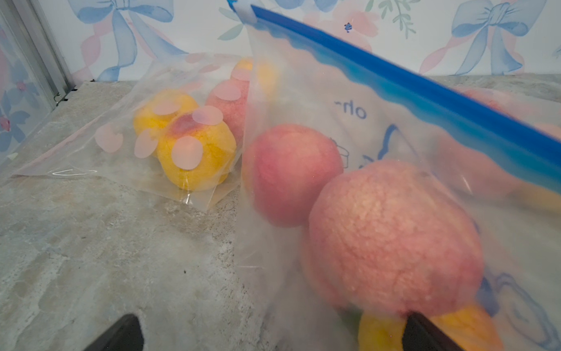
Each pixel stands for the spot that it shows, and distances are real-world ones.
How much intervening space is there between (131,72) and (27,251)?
310 mm

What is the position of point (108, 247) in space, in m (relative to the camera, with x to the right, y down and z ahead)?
(-0.131, 0.051, 0.208)

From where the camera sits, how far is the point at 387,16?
0.420m

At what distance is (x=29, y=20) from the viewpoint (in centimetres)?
35.7

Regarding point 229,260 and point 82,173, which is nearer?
point 229,260

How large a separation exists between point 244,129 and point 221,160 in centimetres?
5.1

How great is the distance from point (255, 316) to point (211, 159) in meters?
0.111

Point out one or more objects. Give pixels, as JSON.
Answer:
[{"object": "clear blue-zippered bag", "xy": [440, 157]}]

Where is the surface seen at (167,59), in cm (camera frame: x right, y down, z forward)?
(-17.8, -17.0, 42.4)

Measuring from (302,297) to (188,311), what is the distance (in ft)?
0.244

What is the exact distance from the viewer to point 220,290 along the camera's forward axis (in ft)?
0.618

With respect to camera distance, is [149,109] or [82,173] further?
[82,173]

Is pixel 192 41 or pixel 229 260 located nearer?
pixel 229 260

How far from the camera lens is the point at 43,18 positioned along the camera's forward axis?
0.371 meters

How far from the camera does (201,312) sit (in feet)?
0.584

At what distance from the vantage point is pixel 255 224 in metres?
0.226

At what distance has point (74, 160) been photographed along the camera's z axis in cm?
27.2

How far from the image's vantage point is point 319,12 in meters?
0.407
